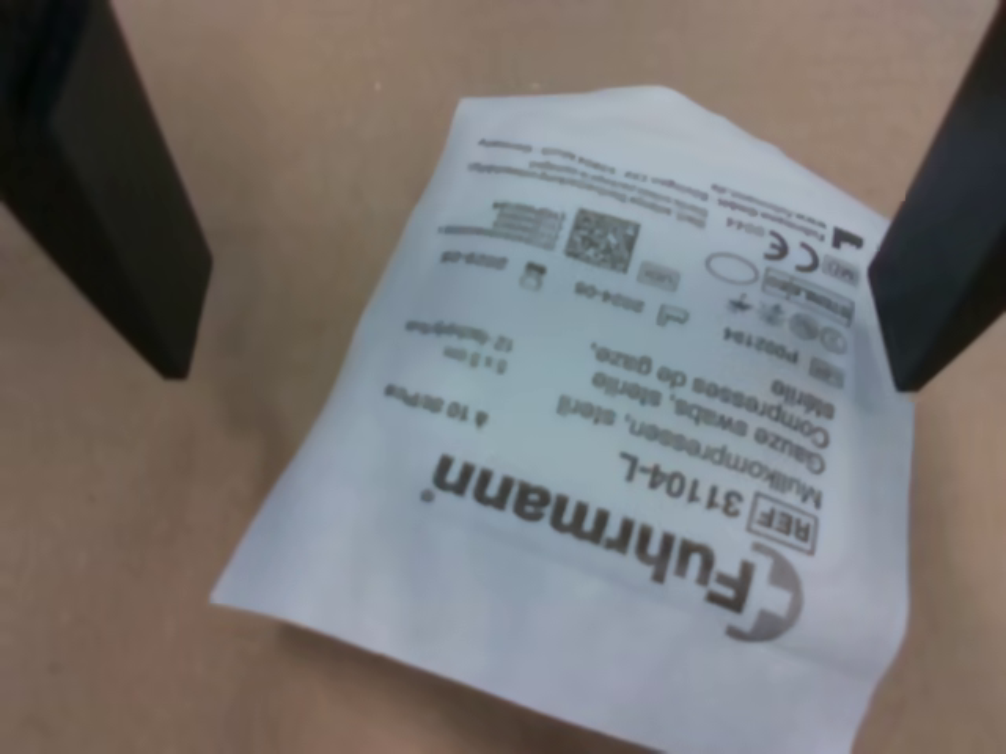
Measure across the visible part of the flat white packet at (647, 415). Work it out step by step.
Physical size ~ 7.0 cm
Endpoints: (362, 318), (907, 504)
Size in the image = sqrt((907 - 362)**2 + (504 - 318)**2) = 576 px
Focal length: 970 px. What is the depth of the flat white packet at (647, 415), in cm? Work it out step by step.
Depth = focal length * physical size / size in the image = 970 * 7.0 / 576 = 11.8 cm
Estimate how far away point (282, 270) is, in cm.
14.8
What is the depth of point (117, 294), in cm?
10.0
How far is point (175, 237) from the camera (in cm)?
11.0
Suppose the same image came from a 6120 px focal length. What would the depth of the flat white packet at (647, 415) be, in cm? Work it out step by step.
Depth = focal length * physical size / size in the image = 6120 * 7.0 / 576 = 74.4 cm
